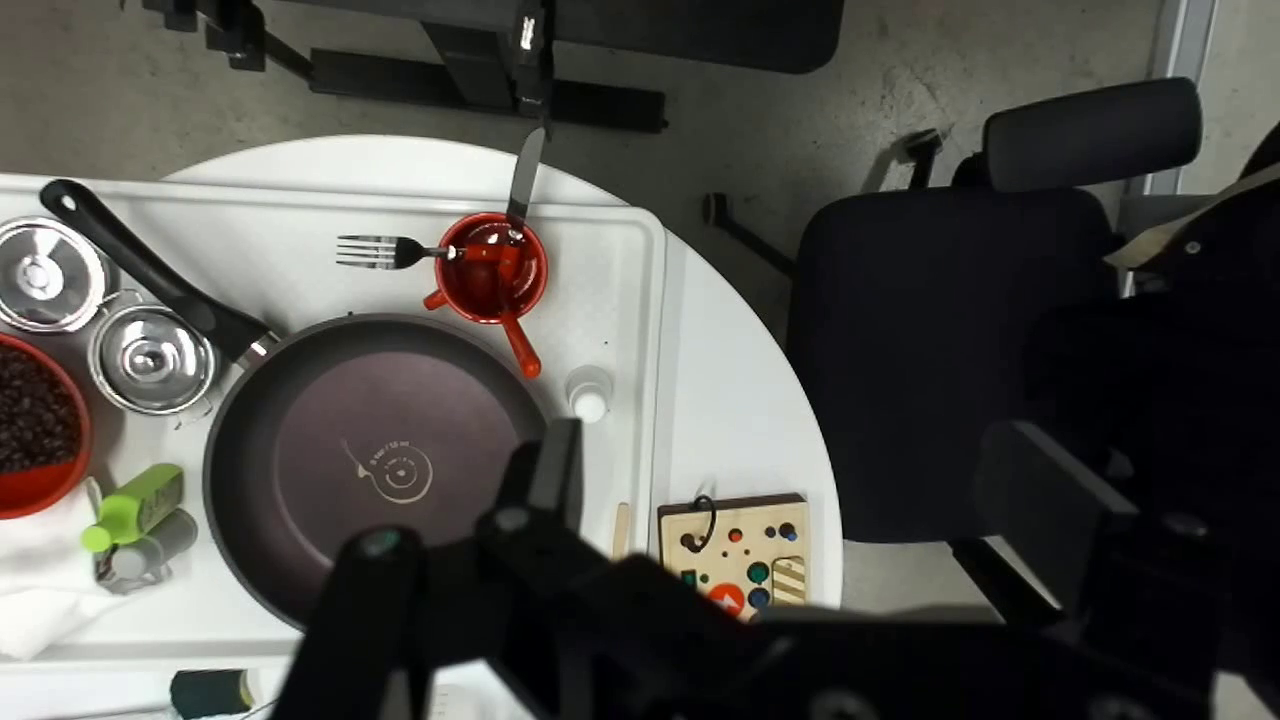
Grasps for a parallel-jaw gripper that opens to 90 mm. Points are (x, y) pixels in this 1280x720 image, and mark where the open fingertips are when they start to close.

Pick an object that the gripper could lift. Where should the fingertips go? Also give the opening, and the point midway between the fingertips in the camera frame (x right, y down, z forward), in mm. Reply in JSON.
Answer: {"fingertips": [[583, 420], [597, 361]], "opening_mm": 57, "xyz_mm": [-44, 28, 667]}

